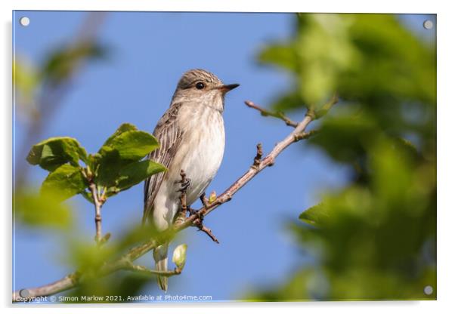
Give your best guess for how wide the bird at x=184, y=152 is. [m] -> That'd be about 0.050 meters.
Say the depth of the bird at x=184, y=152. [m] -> The bird at x=184, y=152 sits about 0.648 meters away.
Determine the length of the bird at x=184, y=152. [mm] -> It's about 150 millimeters long.
